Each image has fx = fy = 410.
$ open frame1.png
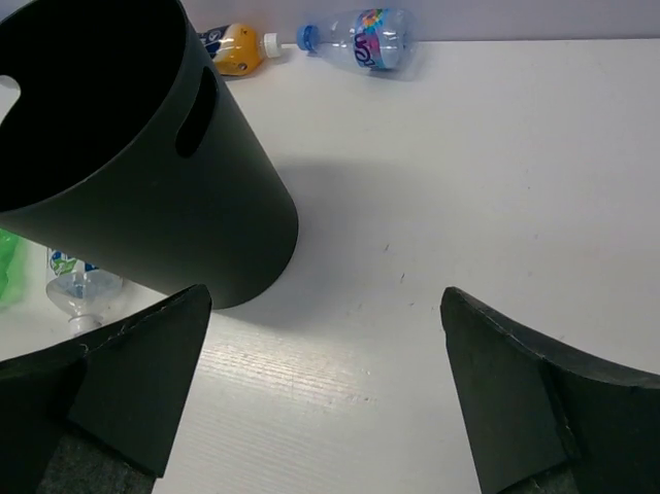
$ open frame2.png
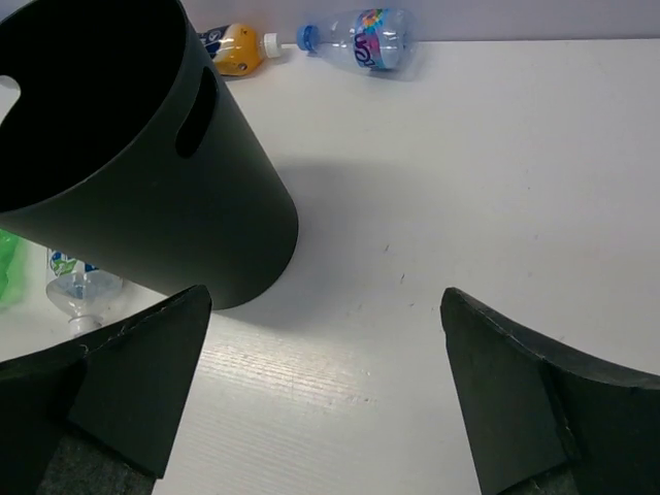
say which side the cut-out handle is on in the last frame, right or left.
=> left
